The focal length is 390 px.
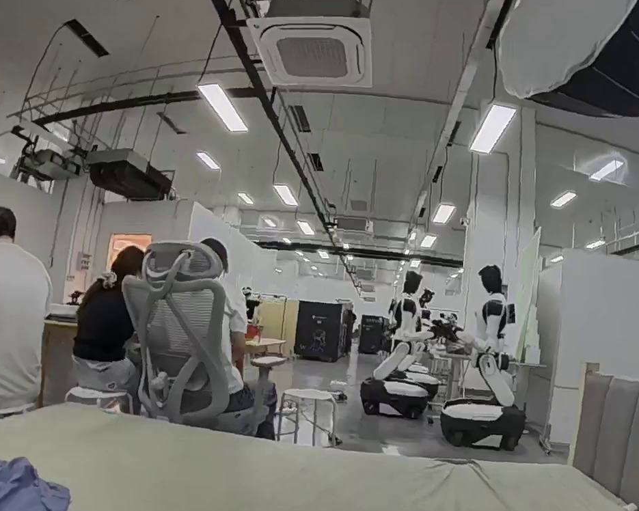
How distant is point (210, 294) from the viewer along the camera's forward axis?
138.5cm

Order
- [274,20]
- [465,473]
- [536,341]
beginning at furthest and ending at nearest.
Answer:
[536,341]
[274,20]
[465,473]

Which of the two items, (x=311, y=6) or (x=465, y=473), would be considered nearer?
(x=465, y=473)

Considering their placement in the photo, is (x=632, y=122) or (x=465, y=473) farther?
(x=632, y=122)

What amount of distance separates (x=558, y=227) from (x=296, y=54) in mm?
5847

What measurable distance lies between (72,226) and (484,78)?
7668mm

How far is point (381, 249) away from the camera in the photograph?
27.095 feet

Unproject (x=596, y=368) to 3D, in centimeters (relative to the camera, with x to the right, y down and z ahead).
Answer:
(94.4, 34.9, 105.8)

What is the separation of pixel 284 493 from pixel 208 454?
31.8 centimetres

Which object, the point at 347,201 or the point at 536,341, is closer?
the point at 536,341

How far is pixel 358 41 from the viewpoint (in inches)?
120.32

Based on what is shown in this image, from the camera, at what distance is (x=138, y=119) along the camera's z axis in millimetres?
7077

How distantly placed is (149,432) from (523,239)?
6.028 metres

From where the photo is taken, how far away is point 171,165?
25.508 ft

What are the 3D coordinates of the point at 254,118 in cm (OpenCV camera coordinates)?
(-120.7, -249.1, 686.3)

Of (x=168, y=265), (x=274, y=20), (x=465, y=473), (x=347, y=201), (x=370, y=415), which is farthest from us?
(x=347, y=201)

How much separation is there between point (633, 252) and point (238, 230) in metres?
8.530

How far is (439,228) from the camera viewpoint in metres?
7.830

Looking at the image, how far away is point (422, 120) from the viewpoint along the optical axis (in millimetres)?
6701

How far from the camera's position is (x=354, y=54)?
10.639 feet

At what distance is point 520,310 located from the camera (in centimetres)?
351.4

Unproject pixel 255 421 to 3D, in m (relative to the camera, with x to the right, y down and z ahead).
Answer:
(-0.307, 0.731, 1.642)

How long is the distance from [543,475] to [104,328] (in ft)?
6.477
